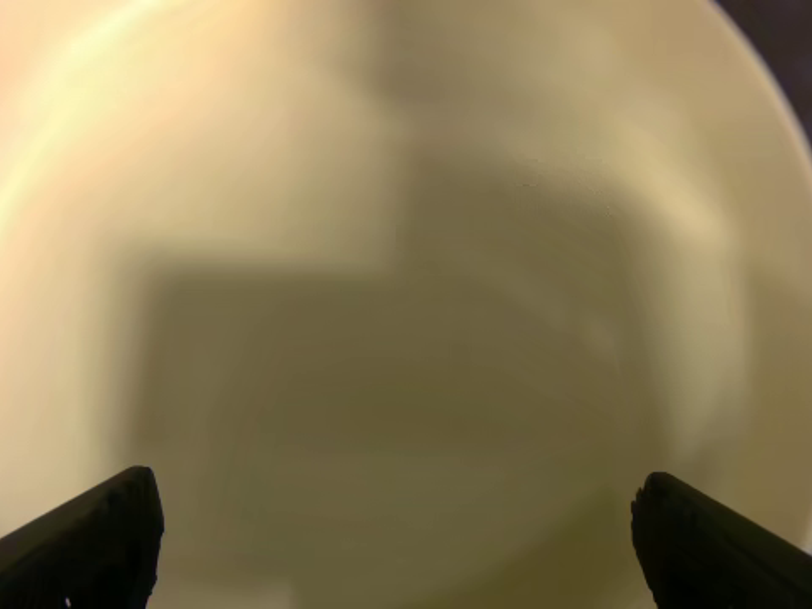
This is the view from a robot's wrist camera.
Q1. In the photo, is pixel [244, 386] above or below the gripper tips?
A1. above

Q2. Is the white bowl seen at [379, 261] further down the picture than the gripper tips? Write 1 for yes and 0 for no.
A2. 0

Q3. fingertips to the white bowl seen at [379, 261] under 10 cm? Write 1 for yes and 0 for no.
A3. 1

